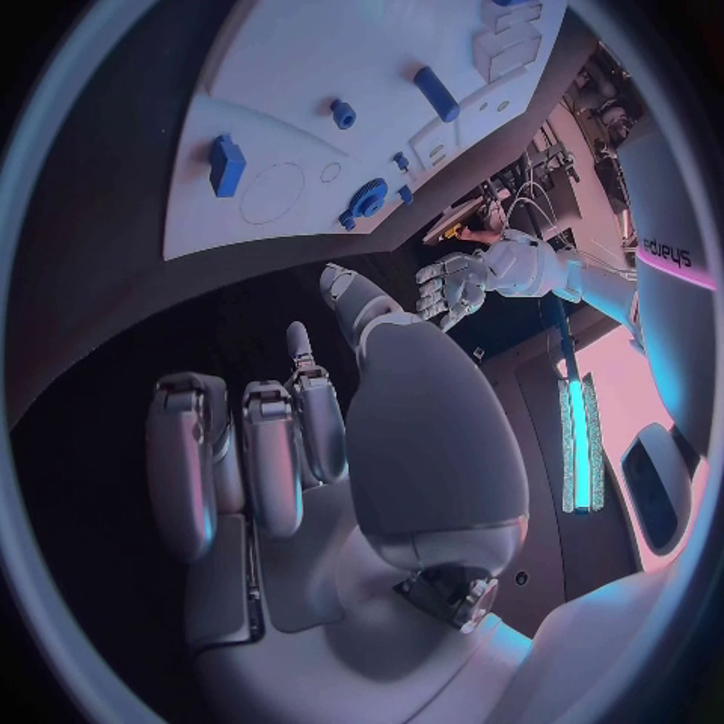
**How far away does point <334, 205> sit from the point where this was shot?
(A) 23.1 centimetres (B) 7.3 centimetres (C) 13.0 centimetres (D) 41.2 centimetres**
A

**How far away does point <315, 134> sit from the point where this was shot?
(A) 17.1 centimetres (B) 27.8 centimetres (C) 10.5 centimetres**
C

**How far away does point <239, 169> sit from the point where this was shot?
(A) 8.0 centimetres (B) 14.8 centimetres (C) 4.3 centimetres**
A

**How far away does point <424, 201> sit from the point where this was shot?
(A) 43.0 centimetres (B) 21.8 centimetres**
A

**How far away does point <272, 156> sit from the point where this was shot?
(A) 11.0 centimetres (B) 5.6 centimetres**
A

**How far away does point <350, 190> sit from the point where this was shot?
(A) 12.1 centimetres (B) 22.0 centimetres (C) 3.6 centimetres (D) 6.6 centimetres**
B

